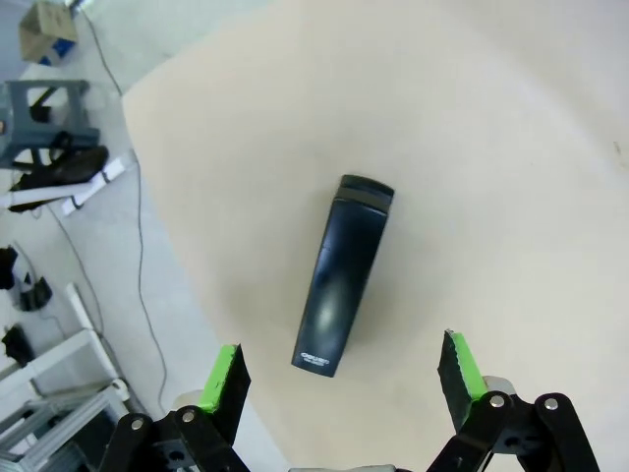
> How far off is the point at 324,214 from whoever took this picture in cm?
Approximately 22.2 cm
> Find the depth of the point at 205,65. (Unit: cm)
Approximately 21.6 cm
> Estimate the distance that separates the point at 488,63 and the point at 587,141. (Unit: cm)
Approximately 8.4 cm
> Range to the point at 390,255 in cm?
Approximately 21.9 cm
